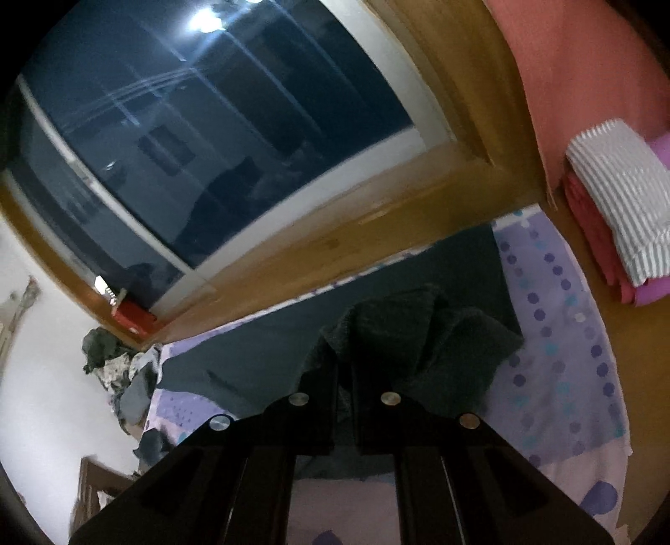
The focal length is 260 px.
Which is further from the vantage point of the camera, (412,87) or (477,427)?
(412,87)

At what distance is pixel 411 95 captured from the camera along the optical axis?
308 millimetres

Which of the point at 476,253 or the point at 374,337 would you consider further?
the point at 476,253

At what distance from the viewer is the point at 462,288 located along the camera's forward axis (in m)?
0.26

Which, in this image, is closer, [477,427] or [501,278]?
[477,427]

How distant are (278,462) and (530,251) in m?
0.31

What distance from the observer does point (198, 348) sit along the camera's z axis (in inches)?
23.44

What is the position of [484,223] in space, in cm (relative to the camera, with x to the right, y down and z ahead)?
(18.7, -7.4, 28.5)

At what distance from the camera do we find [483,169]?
26.5cm

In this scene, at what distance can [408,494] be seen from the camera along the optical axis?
0.145 feet

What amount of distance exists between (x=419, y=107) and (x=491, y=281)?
0.928 ft

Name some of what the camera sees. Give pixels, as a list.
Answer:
- garment (402, 335)

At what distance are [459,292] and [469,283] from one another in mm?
16

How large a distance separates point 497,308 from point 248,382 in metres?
0.37

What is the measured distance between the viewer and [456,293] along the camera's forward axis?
10.20 inches

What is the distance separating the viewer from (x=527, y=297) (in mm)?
213

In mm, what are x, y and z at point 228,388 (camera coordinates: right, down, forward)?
(-198, 194, 409)

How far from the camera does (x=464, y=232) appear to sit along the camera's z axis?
0.30m
